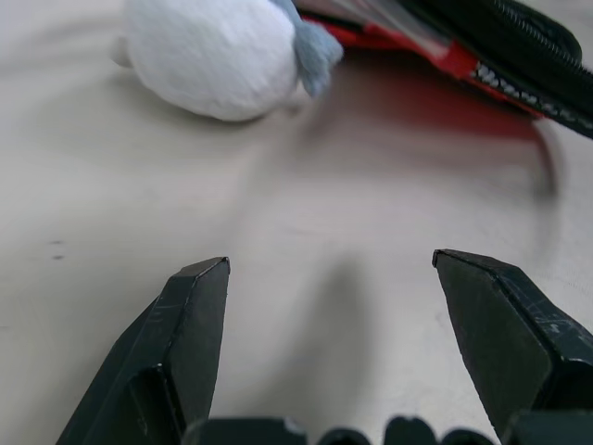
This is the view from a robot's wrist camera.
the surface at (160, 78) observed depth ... 14.7 cm.
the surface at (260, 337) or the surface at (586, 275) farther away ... The surface at (586, 275).
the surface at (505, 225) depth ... 16.1 cm.
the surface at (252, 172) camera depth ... 15.9 cm.
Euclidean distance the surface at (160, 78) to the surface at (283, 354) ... 11.7 cm.
